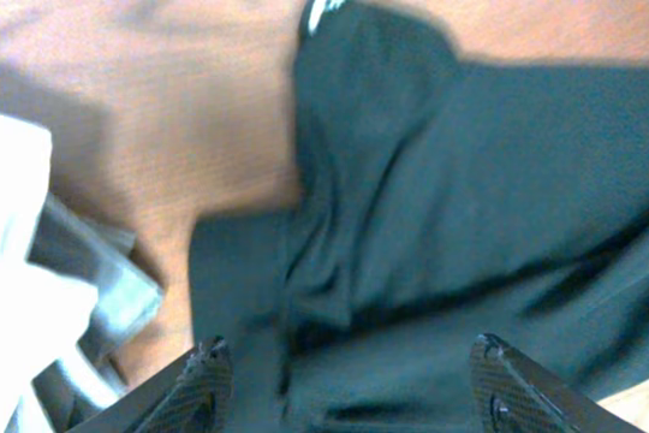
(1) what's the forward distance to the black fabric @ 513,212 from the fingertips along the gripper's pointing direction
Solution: 0.218 metres
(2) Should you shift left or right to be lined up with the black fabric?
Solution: Right
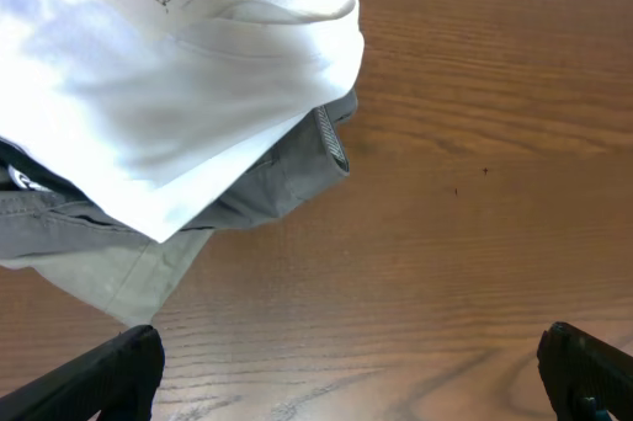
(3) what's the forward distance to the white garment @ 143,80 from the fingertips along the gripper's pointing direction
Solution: 0.123 metres
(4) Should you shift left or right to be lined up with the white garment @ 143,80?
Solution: Left
